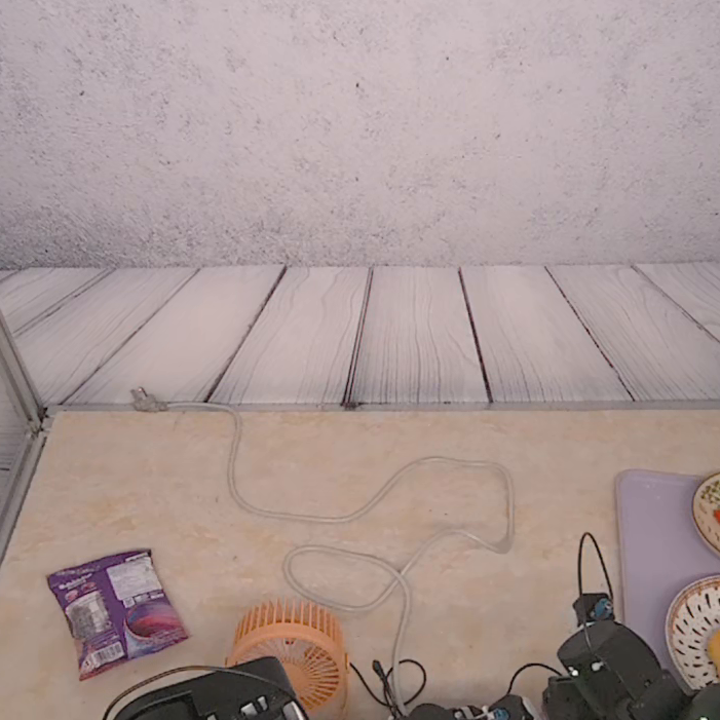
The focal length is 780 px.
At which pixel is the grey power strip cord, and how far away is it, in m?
(324, 569), 1.045 m
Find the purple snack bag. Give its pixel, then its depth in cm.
(119, 608), 97.1 cm
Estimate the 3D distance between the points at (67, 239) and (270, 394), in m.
0.379
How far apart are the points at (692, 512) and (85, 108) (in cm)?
93.4
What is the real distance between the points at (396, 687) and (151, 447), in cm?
54.7
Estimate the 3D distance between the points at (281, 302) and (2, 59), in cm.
44.3
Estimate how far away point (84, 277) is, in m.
1.088
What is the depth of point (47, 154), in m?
0.956
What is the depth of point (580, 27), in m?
0.850
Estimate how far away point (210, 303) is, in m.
1.127
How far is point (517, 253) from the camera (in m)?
1.064
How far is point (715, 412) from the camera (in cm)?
124.5
